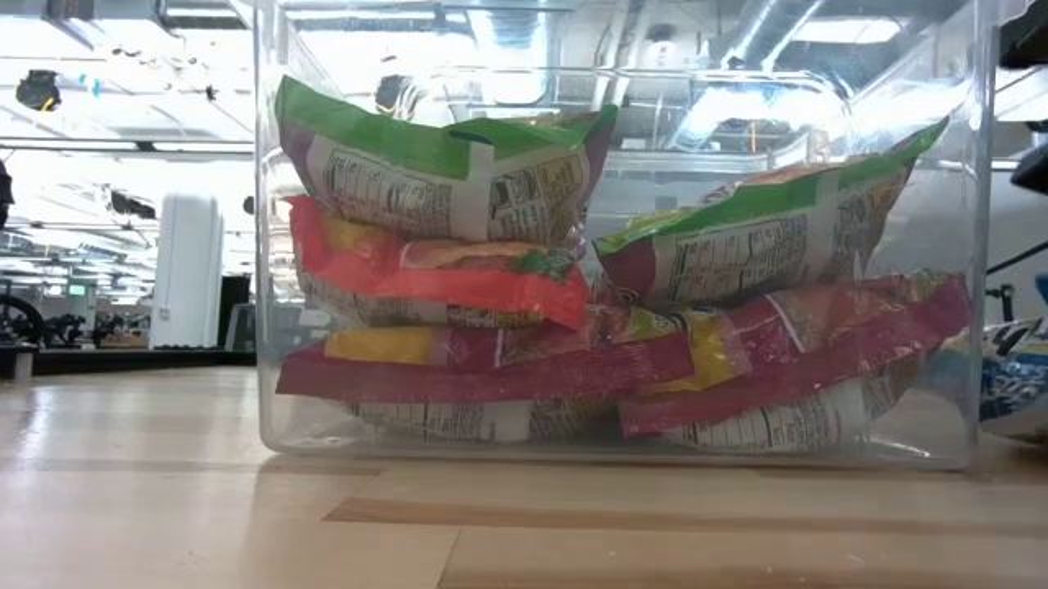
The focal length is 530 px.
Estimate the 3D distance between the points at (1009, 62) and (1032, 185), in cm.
8.4
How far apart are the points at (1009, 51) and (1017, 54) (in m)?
0.009
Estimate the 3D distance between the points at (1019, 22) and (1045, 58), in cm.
2.4
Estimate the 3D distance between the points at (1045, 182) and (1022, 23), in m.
0.105
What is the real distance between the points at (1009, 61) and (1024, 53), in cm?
0.5
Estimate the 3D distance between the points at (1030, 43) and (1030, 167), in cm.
7.4
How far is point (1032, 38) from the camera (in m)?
0.214
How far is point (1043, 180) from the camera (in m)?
0.274
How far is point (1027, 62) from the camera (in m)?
0.227
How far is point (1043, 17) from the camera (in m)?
0.200
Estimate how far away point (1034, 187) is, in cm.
27.4
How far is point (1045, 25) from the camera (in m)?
0.206
